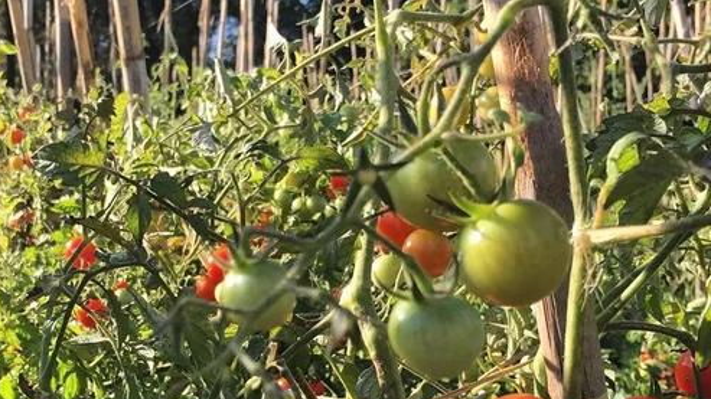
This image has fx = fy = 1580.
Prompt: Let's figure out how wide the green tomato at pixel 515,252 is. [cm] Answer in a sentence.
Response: Edge to edge, the green tomato at pixel 515,252 spans 3.9 cm.

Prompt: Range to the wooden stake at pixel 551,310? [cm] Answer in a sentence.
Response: The camera is separated from the wooden stake at pixel 551,310 by 67.9 cm.

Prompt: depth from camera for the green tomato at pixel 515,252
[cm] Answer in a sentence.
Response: The range from the camera to the green tomato at pixel 515,252 is 53.2 cm.

